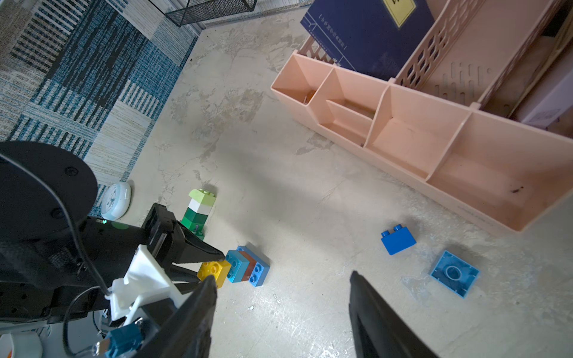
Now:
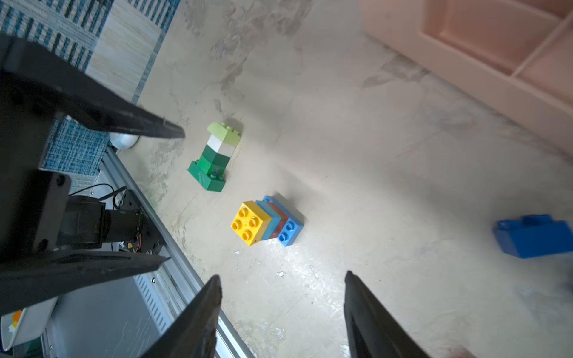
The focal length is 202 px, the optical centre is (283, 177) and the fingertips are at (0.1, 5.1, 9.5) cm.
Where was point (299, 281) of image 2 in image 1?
[266, 310]
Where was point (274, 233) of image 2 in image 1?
[245, 276]
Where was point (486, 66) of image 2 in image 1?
[351, 142]
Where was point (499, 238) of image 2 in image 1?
[384, 245]
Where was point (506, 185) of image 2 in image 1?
[384, 209]
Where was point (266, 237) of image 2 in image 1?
[239, 279]
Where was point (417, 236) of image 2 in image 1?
[341, 254]
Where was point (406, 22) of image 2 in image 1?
[309, 118]
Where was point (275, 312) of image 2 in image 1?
[249, 344]
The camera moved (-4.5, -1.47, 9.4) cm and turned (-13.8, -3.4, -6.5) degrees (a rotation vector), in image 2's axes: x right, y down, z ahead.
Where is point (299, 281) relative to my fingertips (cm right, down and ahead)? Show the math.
Same point in image 1: (266, 310)
Lens distortion: small, but non-square pixels can throw off triangulation
Estimated depth ≈ 25.9 cm
Right of the camera ≈ 2.1 cm
Down from the camera ≈ 12.5 cm
Offset = (right, down, depth) − fingertips = (2.1, 12.5, 25.9) − (0.1, 5.1, 9.5) = (2.0, 7.4, 16.4) cm
Between the fingers? no
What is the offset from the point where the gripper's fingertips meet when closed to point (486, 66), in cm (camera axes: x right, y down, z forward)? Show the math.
Same point in image 1: (351, 142)
Lens distortion: small
With the camera's turn undone = (351, 142) rotated by (13.8, 3.4, 6.5) degrees = (377, 97)
Shift in x = 377 − 486 = -109 px
Pixels from centre = 377 − 283 = 94 px
Depth = (focal length × move right − pixels from centre × move ahead) / shift = (202 × (-4.5) − 94 × 9.4) / (-109) = (-909 − 883.6) / (-109) = -1792.6 / (-109) = 16.4 cm
Right of the camera ≈ 16.7 cm
Down from the camera ≈ -8.4 cm
Offset = (right, down, depth) − fingertips = (16.7, -8.4, 16.4) − (0.1, 5.1, 9.5) = (16.6, -13.5, 6.9) cm
Between the fingers? no
